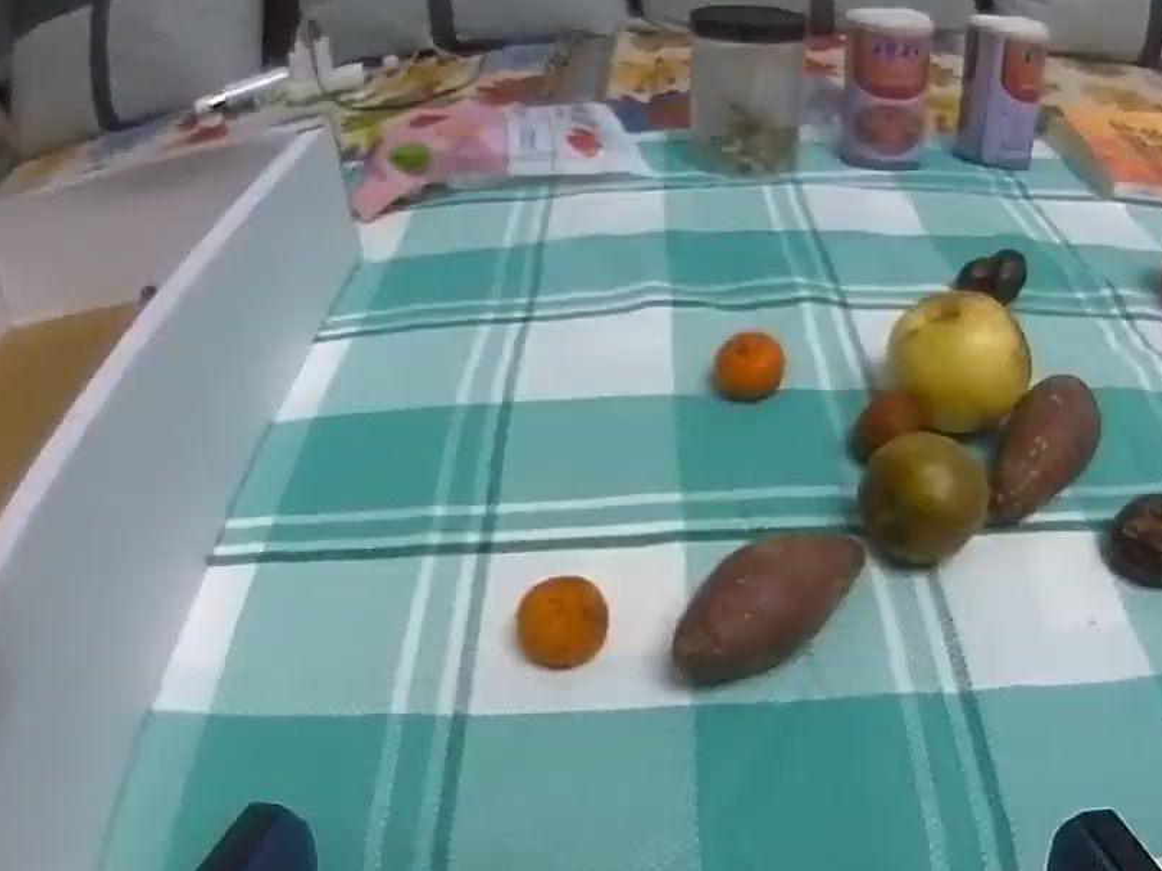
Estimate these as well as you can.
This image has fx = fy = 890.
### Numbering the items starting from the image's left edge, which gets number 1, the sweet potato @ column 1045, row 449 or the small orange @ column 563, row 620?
The small orange.

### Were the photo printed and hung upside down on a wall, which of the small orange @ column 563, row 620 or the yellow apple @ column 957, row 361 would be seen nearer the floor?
The yellow apple.

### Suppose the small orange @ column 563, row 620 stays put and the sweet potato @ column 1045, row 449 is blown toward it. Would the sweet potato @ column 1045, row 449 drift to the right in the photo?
No.

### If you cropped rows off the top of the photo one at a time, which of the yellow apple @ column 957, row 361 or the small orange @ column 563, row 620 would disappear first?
The yellow apple.

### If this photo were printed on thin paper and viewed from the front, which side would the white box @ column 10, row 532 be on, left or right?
Left.

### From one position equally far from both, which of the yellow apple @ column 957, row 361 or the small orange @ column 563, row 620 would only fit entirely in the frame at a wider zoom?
The yellow apple.

